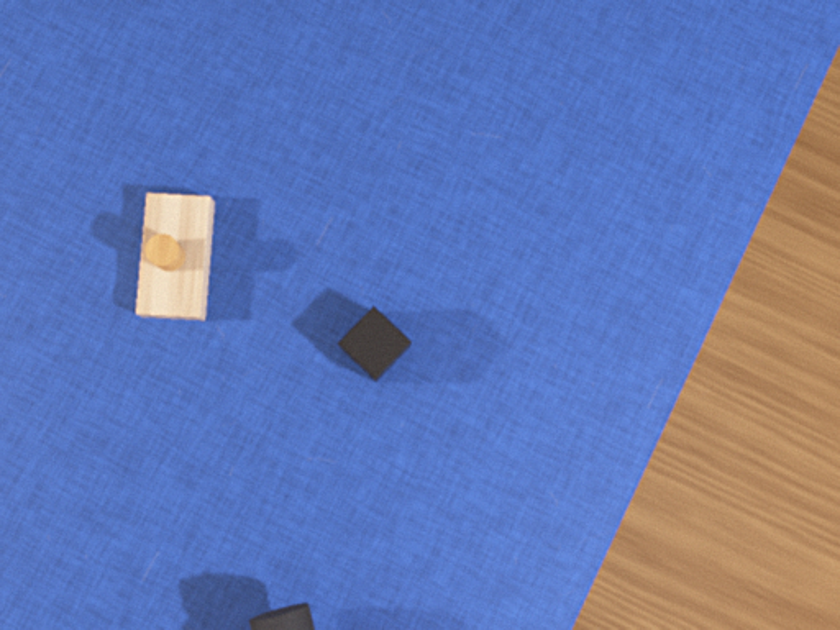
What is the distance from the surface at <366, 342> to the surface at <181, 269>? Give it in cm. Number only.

10.6

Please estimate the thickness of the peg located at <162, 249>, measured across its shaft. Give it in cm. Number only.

1.7

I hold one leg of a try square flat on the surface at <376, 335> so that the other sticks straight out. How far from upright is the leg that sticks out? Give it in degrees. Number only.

0

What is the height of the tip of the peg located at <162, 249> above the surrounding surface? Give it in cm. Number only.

1.7

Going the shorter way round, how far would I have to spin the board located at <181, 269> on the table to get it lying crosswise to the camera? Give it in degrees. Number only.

87

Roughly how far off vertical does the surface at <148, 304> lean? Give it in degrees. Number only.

89

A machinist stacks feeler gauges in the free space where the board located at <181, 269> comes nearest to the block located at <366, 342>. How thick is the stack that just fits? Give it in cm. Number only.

7.4

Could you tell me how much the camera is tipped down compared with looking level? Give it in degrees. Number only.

82

